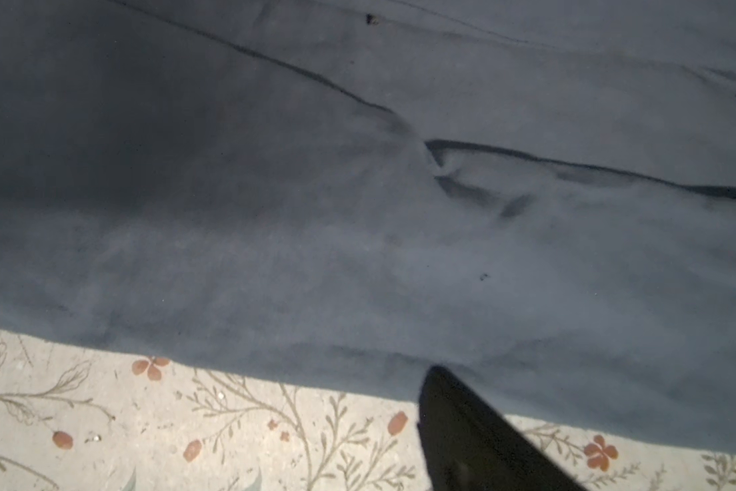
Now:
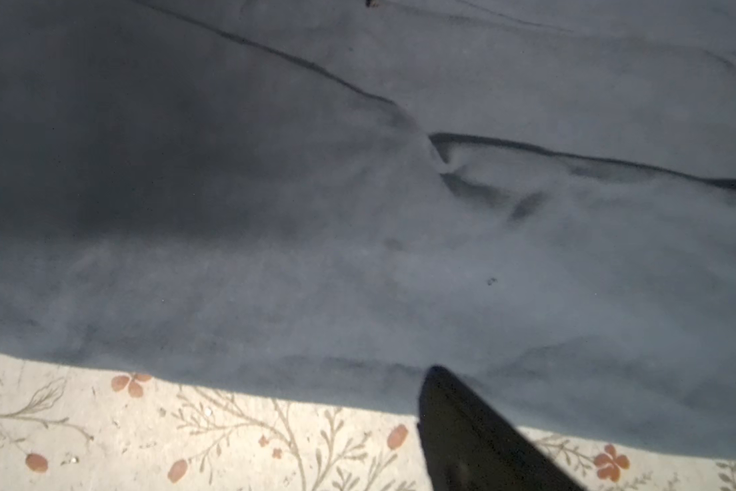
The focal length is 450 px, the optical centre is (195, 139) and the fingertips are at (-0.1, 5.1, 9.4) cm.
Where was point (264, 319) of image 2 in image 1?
[273, 309]
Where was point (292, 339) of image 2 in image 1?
[299, 328]
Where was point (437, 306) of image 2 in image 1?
[433, 299]
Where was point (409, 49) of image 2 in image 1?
[407, 62]
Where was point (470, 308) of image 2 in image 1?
[464, 302]
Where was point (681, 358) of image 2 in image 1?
[665, 353]
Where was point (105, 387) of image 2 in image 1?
[126, 370]
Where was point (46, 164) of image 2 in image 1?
[76, 163]
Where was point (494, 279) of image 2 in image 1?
[486, 274]
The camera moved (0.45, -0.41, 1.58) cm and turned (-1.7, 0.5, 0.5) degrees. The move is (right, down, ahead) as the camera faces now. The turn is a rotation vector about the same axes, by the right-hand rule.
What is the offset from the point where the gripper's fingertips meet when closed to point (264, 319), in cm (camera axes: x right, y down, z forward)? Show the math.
In image 1: (273, 309)
Lens distortion: small
Without the rotation = (273, 309) rotated by (1.7, -0.5, -0.5) degrees = (270, 293)
Disparity in y = 293 - 319 = -26 px
Pixels from centre = 293 - 139 = 154 px
Depth = (focal length * move down - pixels from centre * move ahead) / disparity = (450 * (-0.41) - 154 * 1.58) / (-26) = (-184.5 - 243.32) / (-26) = -427.82 / (-26) = 16.5 cm
Right of the camera: about 2.5 cm
Down from the camera: about 6.2 cm
From the fingertips = (right, down, depth) - fingertips = (2.5, 6.2, 16.5) - (-0.1, 5.1, 9.4) = (2.6, 1.1, 7.1) cm
Between the fingers? no
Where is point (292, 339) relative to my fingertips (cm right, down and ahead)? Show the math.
In image 1: (299, 328)
Lens distortion: small
Without the rotation = (299, 328) rotated by (1.7, -0.5, -0.5) degrees = (295, 311)
Disparity in y = 311 - 339 = -28 px
Pixels from centre = 311 - 139 = 172 px
Depth = (focal length * move down - pixels from centre * move ahead) / disparity = (450 * (-0.41) - 172 * 1.58) / (-28) = (-184.5 - 271.76) / (-28) = -456.26 / (-28) = 16.3 cm
Right of the camera: about 3.5 cm
Down from the camera: about 6.8 cm
From the fingertips = (right, down, depth) - fingertips = (3.5, 6.8, 16.3) - (-0.1, 5.1, 9.4) = (3.6, 1.7, 6.9) cm
Between the fingers? no
